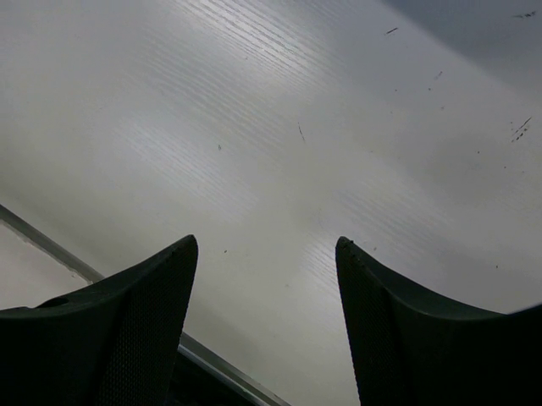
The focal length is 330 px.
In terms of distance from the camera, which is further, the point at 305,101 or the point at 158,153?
the point at 158,153

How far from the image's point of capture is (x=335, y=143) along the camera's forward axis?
0.266 m

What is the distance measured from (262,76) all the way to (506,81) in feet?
0.577

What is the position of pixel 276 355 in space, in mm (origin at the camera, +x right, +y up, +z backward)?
(-2, -158, -336)

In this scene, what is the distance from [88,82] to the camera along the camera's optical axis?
296 millimetres

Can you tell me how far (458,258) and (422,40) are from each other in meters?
0.172

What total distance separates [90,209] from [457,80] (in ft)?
1.135

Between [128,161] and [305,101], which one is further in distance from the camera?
[128,161]

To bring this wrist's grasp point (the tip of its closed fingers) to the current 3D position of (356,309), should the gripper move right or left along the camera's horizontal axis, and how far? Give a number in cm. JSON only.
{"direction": "right", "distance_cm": 3.2}

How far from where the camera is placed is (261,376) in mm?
347

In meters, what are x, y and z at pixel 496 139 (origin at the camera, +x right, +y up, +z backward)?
(0.160, 0.045, -0.241)

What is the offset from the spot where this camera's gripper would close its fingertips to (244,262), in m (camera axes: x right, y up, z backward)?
(-0.026, -0.039, -0.164)

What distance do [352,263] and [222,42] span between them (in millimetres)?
220

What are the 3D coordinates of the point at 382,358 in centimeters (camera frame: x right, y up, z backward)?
(2.6, -3.9, -8.2)

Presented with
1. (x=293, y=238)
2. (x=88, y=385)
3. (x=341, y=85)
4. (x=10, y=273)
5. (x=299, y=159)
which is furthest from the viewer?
(x=10, y=273)

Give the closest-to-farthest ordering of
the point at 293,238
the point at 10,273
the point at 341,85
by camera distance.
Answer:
the point at 341,85 < the point at 293,238 < the point at 10,273

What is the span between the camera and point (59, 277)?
0.358 metres

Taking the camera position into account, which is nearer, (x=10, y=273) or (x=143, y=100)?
(x=143, y=100)

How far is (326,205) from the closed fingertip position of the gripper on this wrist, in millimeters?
141

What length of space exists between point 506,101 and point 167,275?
0.252 metres

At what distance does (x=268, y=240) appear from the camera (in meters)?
0.301

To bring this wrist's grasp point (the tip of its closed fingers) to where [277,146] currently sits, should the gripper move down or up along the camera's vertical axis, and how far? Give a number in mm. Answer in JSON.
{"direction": "up", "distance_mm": 64}

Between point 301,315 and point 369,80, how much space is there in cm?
21.6

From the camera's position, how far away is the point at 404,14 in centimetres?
23.1

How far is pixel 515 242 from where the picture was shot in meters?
0.257

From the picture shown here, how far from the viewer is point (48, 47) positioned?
0.294m

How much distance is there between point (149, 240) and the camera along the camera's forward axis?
32.8 centimetres
